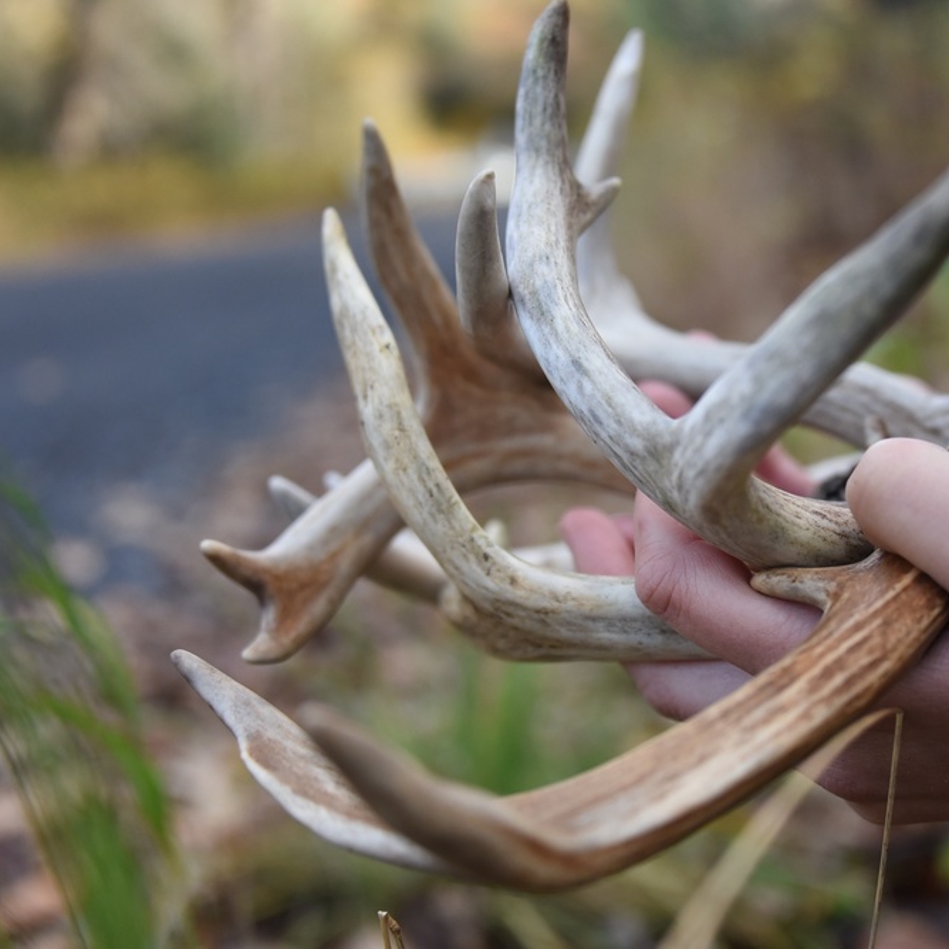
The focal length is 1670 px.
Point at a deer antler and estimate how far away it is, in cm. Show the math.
Position in the image: (453, 409)
Endpoints: (274, 661), (492, 183)
Size in pixels = √((492 − 274)² + (661 − 183)²) = 525 px
True size ≈ 14.0 cm
Depth = focal length × true size ÷ size in pixels = 1670 × 14.0 ÷ 525 = 44.5 cm
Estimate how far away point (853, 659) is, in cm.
31.7
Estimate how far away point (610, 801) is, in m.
0.291
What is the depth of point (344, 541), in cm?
44.0
